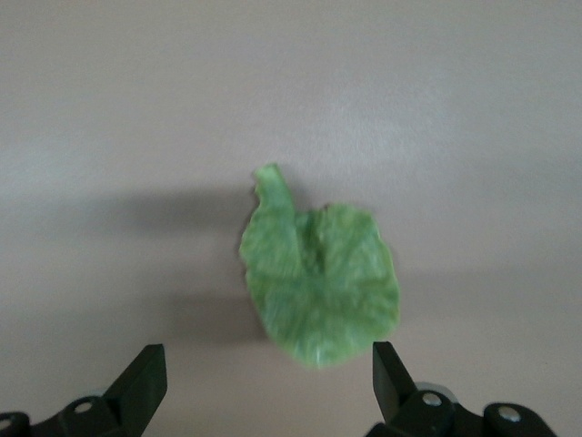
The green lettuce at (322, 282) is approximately 97mm in width.
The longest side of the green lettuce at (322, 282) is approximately 143mm.
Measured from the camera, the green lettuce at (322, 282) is 241mm away.
